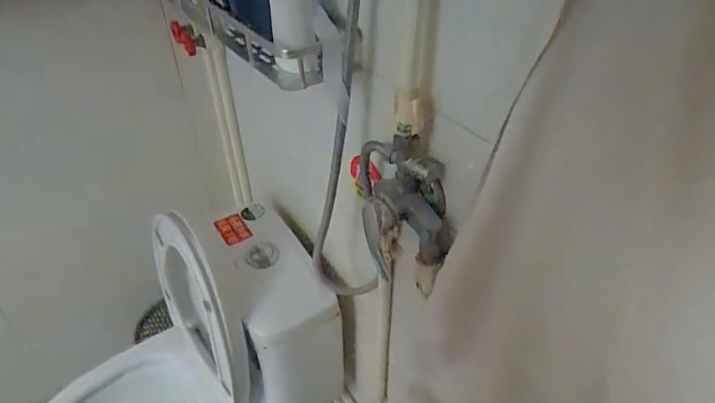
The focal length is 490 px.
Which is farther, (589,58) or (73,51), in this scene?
(73,51)

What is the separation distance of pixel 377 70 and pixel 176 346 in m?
0.81

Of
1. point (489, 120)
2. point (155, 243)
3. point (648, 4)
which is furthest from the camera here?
point (155, 243)

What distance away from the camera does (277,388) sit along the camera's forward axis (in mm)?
974

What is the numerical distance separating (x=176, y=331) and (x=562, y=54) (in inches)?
40.36

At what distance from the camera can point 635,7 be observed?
364 millimetres

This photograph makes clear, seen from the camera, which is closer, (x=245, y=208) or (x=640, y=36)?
(x=640, y=36)

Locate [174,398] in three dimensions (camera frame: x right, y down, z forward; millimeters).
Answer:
(-423, 454, 1121)

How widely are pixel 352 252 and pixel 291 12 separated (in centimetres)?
44.1

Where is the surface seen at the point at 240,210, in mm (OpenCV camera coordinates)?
(-265, 20, 1095)

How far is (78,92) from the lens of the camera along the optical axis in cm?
105.9

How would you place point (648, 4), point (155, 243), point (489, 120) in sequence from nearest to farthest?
point (648, 4) → point (489, 120) → point (155, 243)

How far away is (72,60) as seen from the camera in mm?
992

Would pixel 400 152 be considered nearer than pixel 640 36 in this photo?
No

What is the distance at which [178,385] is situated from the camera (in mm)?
1113

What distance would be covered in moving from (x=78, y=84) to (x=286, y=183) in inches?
20.00

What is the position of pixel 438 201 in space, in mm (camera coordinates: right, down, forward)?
(103, -1, 617)

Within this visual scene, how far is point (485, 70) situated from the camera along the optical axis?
520 millimetres

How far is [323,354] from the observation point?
98.6 centimetres

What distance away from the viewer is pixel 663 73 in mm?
402

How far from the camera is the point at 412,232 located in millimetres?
760

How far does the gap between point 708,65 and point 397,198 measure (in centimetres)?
34.4

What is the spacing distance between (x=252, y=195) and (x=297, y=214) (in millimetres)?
107
